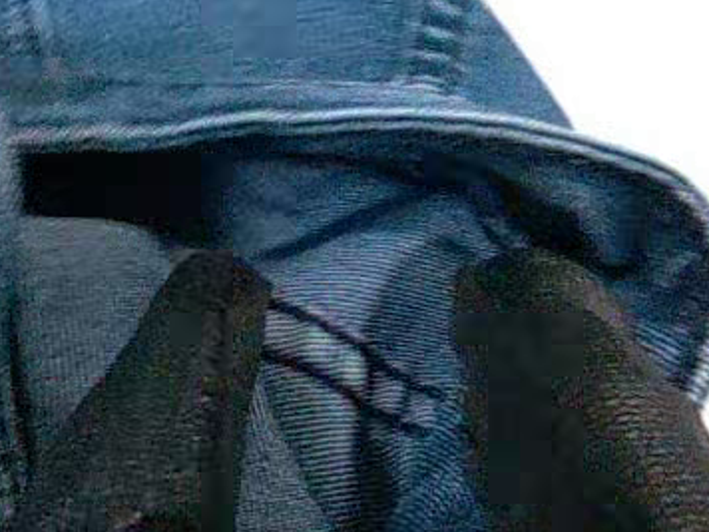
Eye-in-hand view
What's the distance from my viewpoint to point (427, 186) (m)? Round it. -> 0.13 m
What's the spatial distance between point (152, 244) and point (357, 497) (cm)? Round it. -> 5 cm
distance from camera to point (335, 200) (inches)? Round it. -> 5 in
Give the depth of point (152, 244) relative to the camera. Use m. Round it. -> 0.12 m
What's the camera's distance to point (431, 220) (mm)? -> 132 mm
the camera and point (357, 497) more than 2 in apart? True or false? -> true
